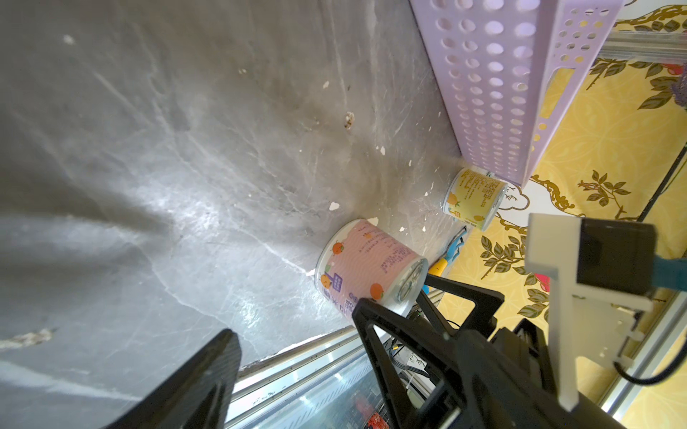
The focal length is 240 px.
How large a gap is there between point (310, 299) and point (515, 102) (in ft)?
0.70

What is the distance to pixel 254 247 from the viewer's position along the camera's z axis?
0.467 feet

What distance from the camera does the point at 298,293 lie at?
0.19 m

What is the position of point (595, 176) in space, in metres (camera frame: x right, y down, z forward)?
(0.641, -0.076, 0.610)

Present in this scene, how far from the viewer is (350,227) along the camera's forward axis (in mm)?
199

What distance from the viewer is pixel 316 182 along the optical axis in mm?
157

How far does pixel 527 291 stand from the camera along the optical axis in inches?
25.59

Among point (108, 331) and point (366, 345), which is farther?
point (366, 345)

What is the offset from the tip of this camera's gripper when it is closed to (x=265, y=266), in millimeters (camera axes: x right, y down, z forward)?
(-52, -15, 60)

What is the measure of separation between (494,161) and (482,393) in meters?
0.28

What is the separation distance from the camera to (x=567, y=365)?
0.13 meters

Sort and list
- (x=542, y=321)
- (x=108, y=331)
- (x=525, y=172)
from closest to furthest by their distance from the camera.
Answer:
(x=108, y=331)
(x=525, y=172)
(x=542, y=321)

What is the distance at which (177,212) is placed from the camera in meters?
0.10

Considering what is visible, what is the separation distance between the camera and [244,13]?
0.09 m

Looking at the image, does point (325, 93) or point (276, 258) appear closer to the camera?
point (325, 93)

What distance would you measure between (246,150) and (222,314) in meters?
0.10

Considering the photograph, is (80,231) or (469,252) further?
(469,252)

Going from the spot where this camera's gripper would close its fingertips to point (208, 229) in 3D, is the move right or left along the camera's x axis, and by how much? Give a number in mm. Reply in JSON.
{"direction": "left", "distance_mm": 67}

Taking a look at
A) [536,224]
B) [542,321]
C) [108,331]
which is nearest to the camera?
[108,331]

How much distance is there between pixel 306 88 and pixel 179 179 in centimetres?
7.2

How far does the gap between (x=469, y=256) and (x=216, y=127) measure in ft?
2.60

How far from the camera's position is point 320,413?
0.34 meters

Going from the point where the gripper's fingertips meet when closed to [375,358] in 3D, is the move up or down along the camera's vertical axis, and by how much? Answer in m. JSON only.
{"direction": "down", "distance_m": 0.037}

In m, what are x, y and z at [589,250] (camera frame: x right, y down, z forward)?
(0.120, 0.020, 0.117)

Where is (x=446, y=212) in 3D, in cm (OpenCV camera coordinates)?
(16.3, 0.6, 38.7)

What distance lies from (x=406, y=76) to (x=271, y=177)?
0.408 ft

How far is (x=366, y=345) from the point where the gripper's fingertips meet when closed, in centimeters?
6.6
